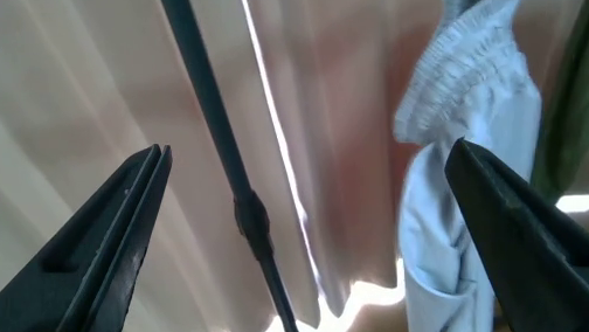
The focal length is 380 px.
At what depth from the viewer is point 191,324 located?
2.946 feet

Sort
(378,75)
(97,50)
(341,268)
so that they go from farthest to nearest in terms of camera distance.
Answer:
(341,268) > (378,75) > (97,50)

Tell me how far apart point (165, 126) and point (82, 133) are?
0.395 ft

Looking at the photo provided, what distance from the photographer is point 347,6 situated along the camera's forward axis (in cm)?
59.6

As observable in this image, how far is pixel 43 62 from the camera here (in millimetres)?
484

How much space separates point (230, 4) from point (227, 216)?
0.392m

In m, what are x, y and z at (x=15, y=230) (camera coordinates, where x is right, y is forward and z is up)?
(-0.462, 0.604, -0.107)

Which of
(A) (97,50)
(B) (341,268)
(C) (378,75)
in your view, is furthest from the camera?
(B) (341,268)

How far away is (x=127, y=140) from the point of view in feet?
1.915

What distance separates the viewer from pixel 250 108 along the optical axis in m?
0.637

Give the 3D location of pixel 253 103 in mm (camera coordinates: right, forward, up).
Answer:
(-71, 632, 104)

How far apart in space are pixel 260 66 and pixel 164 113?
0.168 metres

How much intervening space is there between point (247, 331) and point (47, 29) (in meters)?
0.818

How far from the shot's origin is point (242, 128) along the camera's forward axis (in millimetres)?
654

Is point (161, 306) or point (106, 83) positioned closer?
point (106, 83)

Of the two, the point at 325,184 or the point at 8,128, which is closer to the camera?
the point at 8,128

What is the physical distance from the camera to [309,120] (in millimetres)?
687

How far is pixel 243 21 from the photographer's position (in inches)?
21.95

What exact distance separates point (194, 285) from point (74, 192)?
0.342 meters

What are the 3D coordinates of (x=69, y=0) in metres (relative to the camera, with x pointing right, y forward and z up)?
(-0.276, 0.454, 0.203)

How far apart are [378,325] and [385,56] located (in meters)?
0.768

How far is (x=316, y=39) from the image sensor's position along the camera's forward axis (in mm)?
607

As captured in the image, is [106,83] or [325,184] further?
[325,184]
